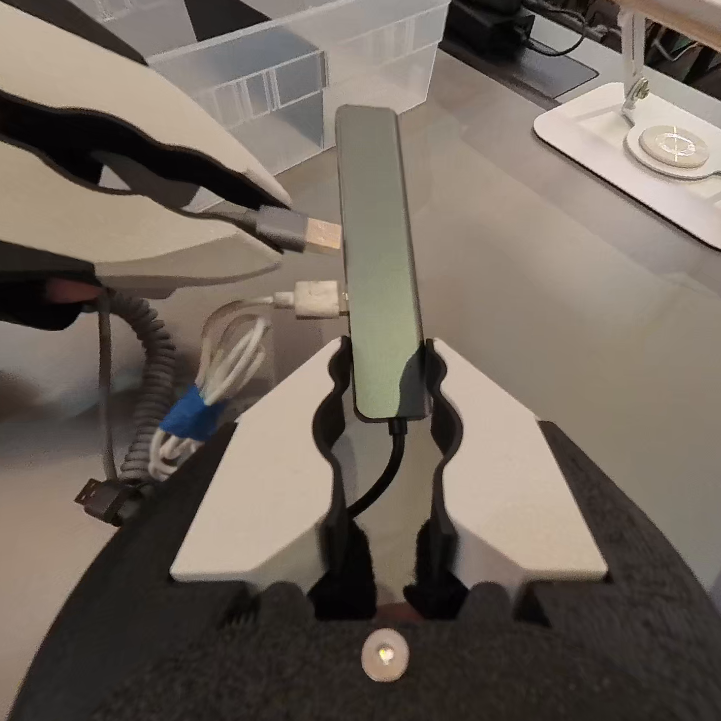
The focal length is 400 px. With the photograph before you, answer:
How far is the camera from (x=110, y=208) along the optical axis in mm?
122

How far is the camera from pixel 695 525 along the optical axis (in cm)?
19.1

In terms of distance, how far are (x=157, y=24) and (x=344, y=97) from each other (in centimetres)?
20.2

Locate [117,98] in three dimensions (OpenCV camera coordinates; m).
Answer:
(-0.071, -0.077, 0.130)

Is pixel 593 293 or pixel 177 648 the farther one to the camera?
pixel 593 293

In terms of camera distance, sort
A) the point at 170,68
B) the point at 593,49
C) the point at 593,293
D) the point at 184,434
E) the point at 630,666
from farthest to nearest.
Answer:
1. the point at 593,49
2. the point at 593,293
3. the point at 170,68
4. the point at 184,434
5. the point at 630,666

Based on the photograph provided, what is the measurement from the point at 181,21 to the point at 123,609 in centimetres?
51.1

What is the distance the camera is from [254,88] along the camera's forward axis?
28.3 cm

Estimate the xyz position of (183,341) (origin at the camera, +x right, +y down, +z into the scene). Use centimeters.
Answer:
(-10.8, -1.0, 25.9)

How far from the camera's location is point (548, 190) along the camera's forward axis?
0.340m

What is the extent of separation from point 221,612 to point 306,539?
0.016m

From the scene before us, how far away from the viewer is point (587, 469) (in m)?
0.076

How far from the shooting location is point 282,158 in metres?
0.340

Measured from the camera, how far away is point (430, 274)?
0.289 meters

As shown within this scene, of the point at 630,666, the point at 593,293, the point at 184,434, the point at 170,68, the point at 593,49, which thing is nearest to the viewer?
the point at 630,666

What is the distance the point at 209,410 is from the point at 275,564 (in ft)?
0.377

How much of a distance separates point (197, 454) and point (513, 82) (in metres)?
0.516

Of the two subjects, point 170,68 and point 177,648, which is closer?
point 177,648

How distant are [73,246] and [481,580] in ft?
0.430

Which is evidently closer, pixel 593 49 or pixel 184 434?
pixel 184 434

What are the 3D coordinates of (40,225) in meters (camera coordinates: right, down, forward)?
(-0.084, -0.035, 0.116)

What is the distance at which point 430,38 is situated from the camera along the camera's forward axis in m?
0.357

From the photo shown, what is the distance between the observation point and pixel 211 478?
8.1 centimetres
